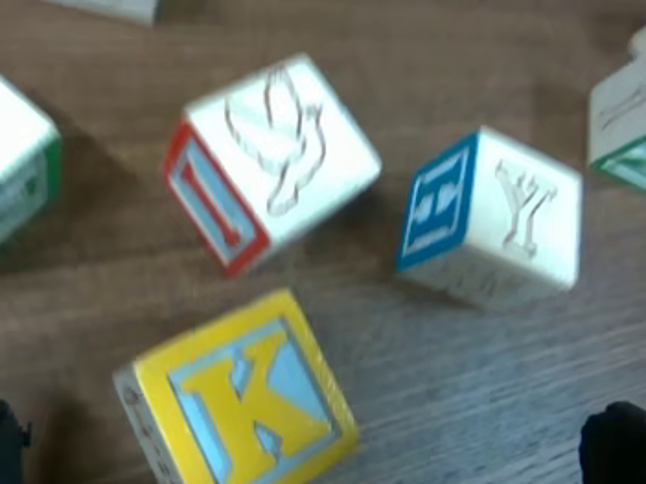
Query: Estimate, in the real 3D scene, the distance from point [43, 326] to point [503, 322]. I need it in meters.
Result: A straight line from point [43, 326] to point [503, 322] would be 0.111 m long.
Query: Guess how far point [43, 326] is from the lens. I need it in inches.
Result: Along the camera's viewing axis, point [43, 326] is 4.5 in out.
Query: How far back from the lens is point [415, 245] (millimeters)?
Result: The camera sees point [415, 245] at a depth of 144 mm.
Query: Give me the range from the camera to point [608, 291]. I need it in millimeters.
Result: The range from the camera to point [608, 291] is 178 mm.
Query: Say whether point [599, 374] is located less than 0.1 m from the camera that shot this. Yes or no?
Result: no
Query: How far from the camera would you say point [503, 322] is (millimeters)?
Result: The depth of point [503, 322] is 159 mm.
